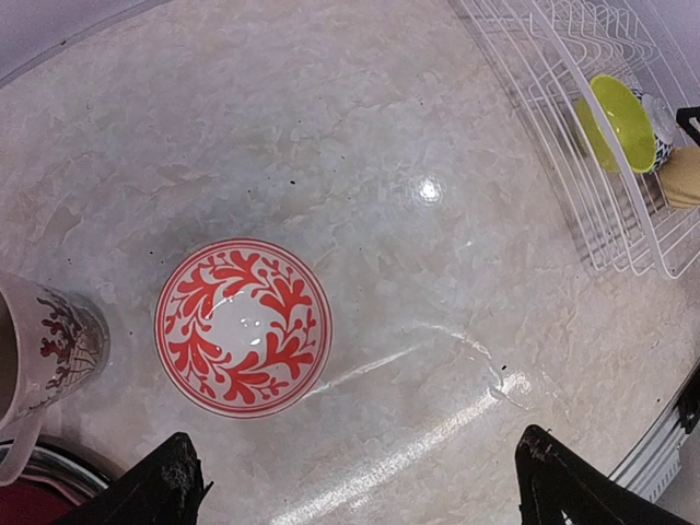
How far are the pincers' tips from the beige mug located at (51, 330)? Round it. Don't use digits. Seven inches.
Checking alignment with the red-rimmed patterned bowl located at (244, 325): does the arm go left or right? Left.
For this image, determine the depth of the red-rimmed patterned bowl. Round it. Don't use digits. Eleven inches.
